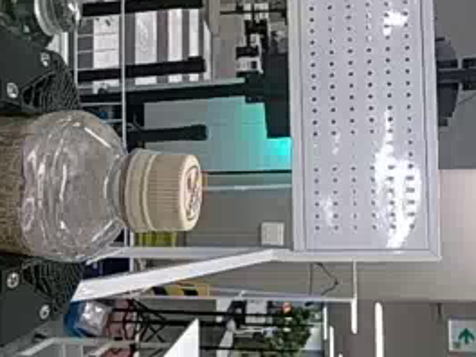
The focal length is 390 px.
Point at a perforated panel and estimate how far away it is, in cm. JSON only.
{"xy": [359, 112], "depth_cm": 53.0}
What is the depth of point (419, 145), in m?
0.522
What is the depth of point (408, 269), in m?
2.036
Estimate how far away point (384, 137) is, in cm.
52.6
